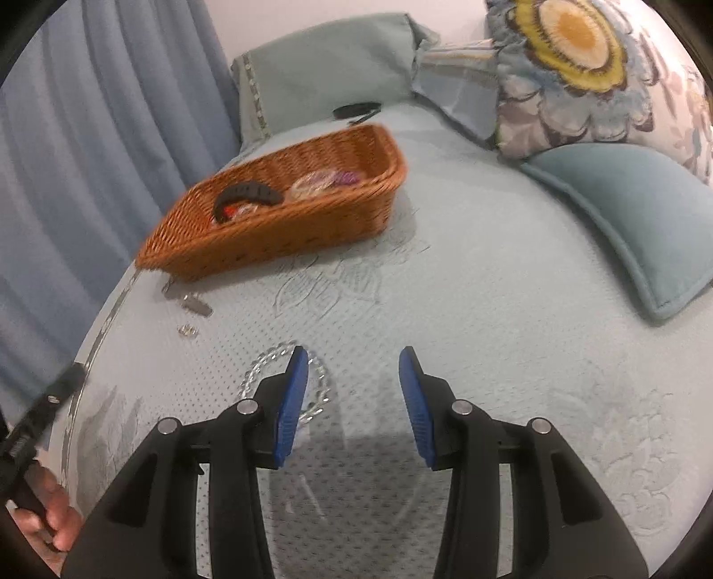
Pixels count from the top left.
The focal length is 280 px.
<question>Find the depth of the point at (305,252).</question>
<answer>24.9 centimetres.</answer>
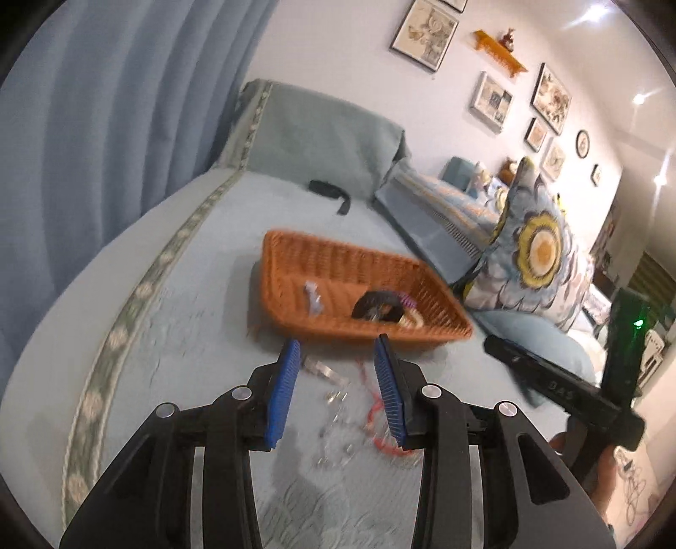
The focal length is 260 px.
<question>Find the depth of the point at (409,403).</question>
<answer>7.4 centimetres.</answer>
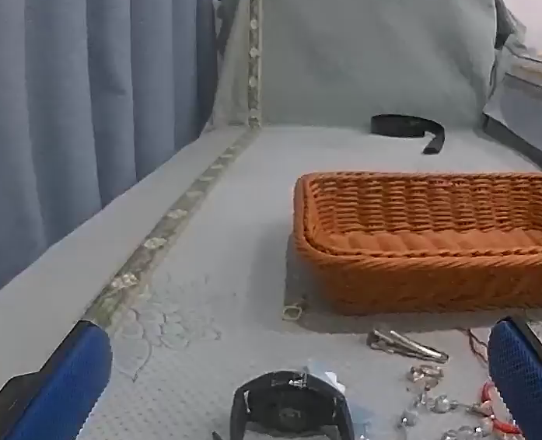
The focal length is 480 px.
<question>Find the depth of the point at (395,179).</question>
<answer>46.4 centimetres.</answer>
